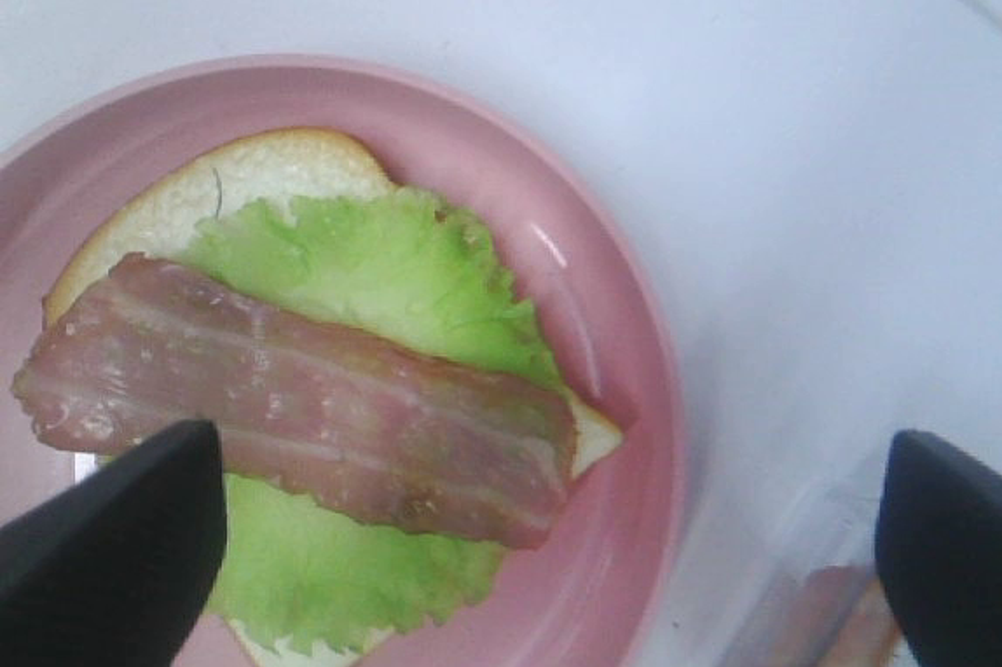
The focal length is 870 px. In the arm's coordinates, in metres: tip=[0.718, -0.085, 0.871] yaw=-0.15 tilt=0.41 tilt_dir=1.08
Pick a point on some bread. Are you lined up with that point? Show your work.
Bread: pixel (285, 163)
Going straight down, the gripper lands at: (489, 390)
Gap right in the picture: about -0.053 m
Gap up in the picture: about 0.059 m
Picture right, in the arm's axes = (cos(yaw), sin(yaw)) = (cos(-0.15), sin(-0.15)) = (0.989, -0.149)
Picture up, in the arm's axes = (-sin(yaw), cos(yaw)) = (0.149, 0.989)
Move = gap right * picture right + gap up * picture up = -0.053 * (0.989, -0.149) + 0.059 * (0.149, 0.989) = (-0.044, 0.066) m
Target = tip + move = (0.718, -0.085) + (-0.044, 0.066) = (0.674, -0.019) m
Distance to move = sqrt((-0.044)^2 + 0.066^2) = 0.079 m
Lined up (within 0.02 m)? 0.079 >= 0.02, so no
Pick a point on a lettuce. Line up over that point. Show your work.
Lettuce: pixel (402, 266)
Going straight down, the gripper lands at: (489, 390)
Gap right in the picture: about -0.023 m
Gap up in the picture: about 0.032 m
Picture right, in the arm's axes = (cos(yaw), sin(yaw)) = (cos(-0.15), sin(-0.15)) = (0.989, -0.149)
Picture up, in the arm's axes = (-sin(yaw), cos(yaw)) = (0.149, 0.989)
Move = gap right * picture right + gap up * picture up = -0.023 * (0.989, -0.149) + 0.032 * (0.149, 0.989) = (-0.018, 0.035) m
Target = tip + move = (0.718, -0.085) + (-0.018, 0.035) = (0.700, -0.050) m
Distance to move = sqrt((-0.018)^2 + 0.035^2) = 0.039 m
Lined up already (within 0.02 m)? 0.039 >= 0.02, so no
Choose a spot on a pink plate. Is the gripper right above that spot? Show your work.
Pink plate: pixel (549, 643)
Going straight down, the gripper lands at: (489, 390)
Gap right in the picture: about 0.019 m
Gap up in the picture: about -0.072 m
Picture right, in the arm's axes = (cos(yaw), sin(yaw)) = (cos(-0.15), sin(-0.15)) = (0.989, -0.149)
Picture up, in the arm's axes = (-sin(yaw), cos(yaw)) = (0.149, 0.989)
Move = gap right * picture right + gap up * picture up = 0.019 * (0.989, -0.149) + (-0.072) * (0.149, 0.989) = (0.008, -0.074) m
Target = tip + move = (0.718, -0.085) + (0.008, -0.074) = (0.726, -0.159) m
Distance to move = sqrt(0.008^2 + (-0.074)^2) = 0.074 m
Lined up (within 0.02 m)? 0.074 >= 0.02, so no
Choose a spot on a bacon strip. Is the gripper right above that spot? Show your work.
Bacon strip: pixel (416, 442)
Going straight down, the gripper lands at: (489, 390)
Gap right in the picture: about -0.018 m
Gap up in the picture: about -0.013 m
Picture right, in the arm's axes = (cos(yaw), sin(yaw)) = (cos(-0.15), sin(-0.15)) = (0.989, -0.149)
Picture up, in the arm's axes = (-sin(yaw), cos(yaw)) = (0.149, 0.989)
Move = gap right * picture right + gap up * picture up = -0.018 * (0.989, -0.149) + (-0.013) * (0.149, 0.989) = (-0.020, -0.010) m
Target = tip + move = (0.718, -0.085) + (-0.020, -0.010) = (0.698, -0.095) m
Distance to move = sqrt((-0.020)^2 + (-0.010)^2) = 0.022 m
Lined up (within 0.02 m)? 0.022 >= 0.02, so no
